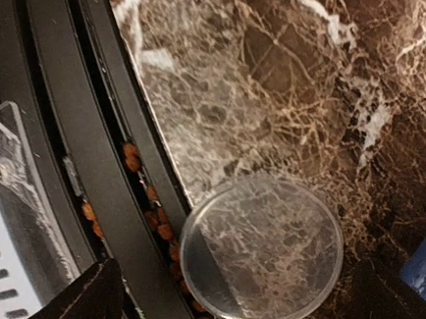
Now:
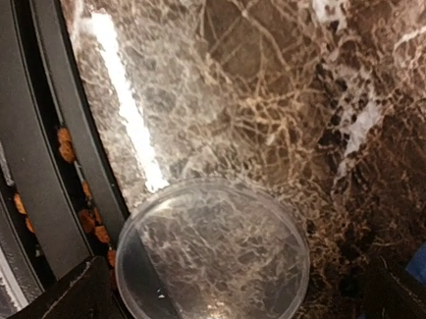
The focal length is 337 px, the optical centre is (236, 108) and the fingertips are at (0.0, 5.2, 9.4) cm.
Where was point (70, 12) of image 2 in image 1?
[131, 46]
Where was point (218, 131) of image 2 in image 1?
[261, 136]
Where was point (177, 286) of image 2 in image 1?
[232, 270]
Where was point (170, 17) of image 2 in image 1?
[216, 47]
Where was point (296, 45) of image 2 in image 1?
[318, 64]
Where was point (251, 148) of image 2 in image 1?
[289, 148]
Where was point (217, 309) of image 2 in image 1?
[267, 289]
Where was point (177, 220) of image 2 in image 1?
[231, 212]
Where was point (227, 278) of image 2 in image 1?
[274, 260]
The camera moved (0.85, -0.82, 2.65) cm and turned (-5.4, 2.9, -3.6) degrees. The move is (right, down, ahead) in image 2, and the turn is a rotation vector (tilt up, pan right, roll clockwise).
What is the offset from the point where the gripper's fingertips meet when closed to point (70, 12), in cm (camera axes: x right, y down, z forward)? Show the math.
Same point in image 1: (131, 46)
Lens distortion: too large to triangulate
Depth ≈ 10.4 cm
Right of the camera ≈ -5.8 cm
Down from the camera ≈ -3.3 cm
Offset = (right, down, depth) - fingertips = (-5.8, -3.3, 10.4) - (0.0, 5.2, 9.4) = (-5.8, -8.5, 1.0) cm
Between the fingers? no
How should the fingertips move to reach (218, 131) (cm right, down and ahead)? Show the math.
Same point in image 1: (261, 136)
Lens distortion: small
With the camera's turn undone = (261, 136) rotated by (5.4, -2.9, 3.6) degrees = (243, 105)
Shift in y = 105 - 131 = -26 px
Pixels from centre = 105 - 108 = -3 px
Depth = (focal length · move down - pixels from centre · move ahead) / shift = (337 · (-0.82) - (-3) · 2.65) / (-26) = (-276.34 - (-7.95)) / (-26) = -268.39 / (-26) = 10.3 cm
Right of the camera = (x - centre x) · depth / focal length = (218 - 236) · 10.3 / 337 = -0.6 cm
Down from the camera = (y - centre y) · depth / focal length = (131 - 108) · 10.3 / 337 = 0.7 cm
Offset = (right, down, depth) - fingertips = (-0.6, 0.7, 10.3) - (0.0, 5.2, 9.4) = (-0.6, -4.5, 0.9) cm
Between the fingers? no
